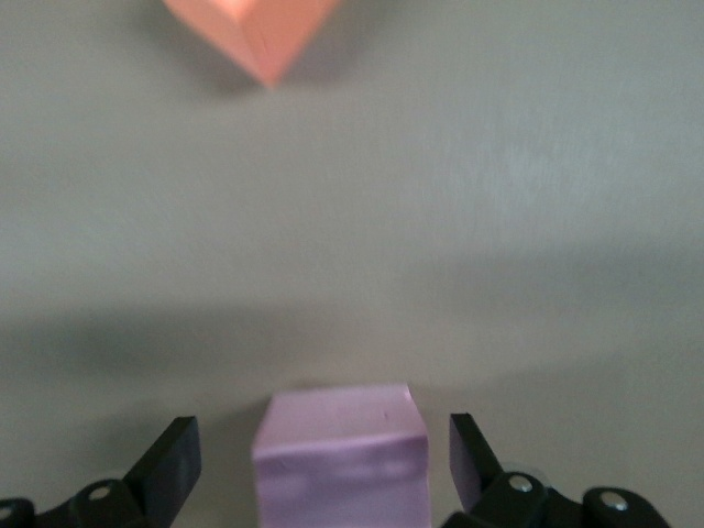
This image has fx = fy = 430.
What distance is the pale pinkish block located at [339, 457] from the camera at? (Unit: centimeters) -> 14.5 cm
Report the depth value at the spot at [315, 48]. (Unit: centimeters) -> 19.3 cm
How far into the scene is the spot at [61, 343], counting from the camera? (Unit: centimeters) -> 19.7 cm
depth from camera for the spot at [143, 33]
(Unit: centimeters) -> 19.1 cm
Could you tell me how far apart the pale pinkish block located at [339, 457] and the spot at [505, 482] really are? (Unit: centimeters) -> 6.0 cm
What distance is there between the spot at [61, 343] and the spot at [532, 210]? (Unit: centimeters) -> 22.9 cm
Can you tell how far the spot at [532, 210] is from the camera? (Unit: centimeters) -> 19.9 cm
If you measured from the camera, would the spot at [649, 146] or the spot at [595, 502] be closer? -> the spot at [595, 502]
